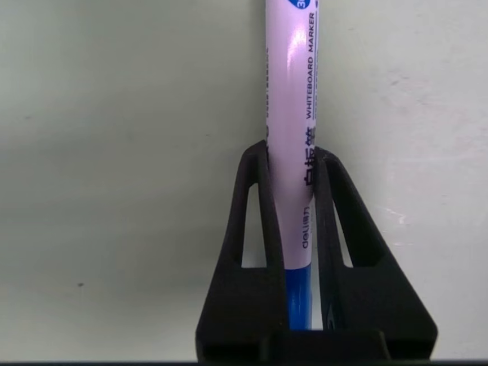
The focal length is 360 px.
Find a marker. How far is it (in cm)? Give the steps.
Pixel: (290, 76)
Edges: (267, 146), (314, 146)
Apparent size = 314 − 267 = 47 px
True size ≈ 1.5 cm
Distance from the camera = focal length × true size ÷ apparent size = 360 × 1.5 ÷ 47 = 11.5 cm
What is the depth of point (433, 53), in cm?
12.1
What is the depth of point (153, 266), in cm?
13.7
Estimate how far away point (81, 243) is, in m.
0.14
